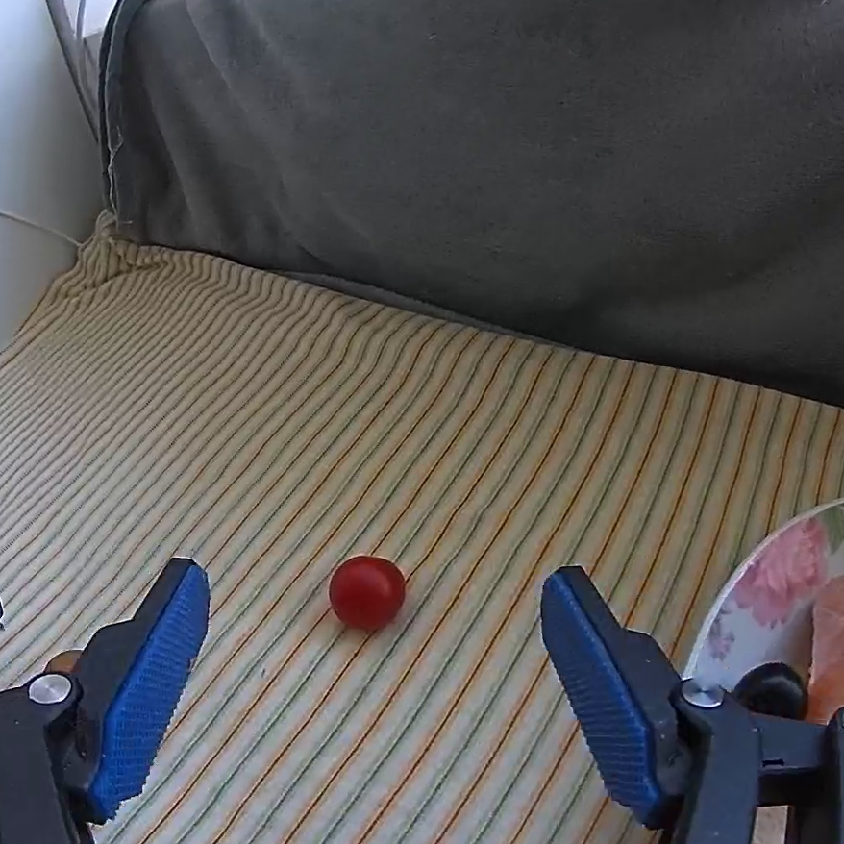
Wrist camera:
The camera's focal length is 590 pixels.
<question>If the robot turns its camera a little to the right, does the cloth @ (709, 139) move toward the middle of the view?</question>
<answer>yes</answer>
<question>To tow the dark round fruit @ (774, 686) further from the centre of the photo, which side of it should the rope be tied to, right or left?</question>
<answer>right</answer>
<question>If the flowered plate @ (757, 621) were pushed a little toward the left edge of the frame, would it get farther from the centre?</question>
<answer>no</answer>
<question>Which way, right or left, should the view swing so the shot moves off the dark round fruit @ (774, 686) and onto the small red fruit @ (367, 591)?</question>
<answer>left</answer>
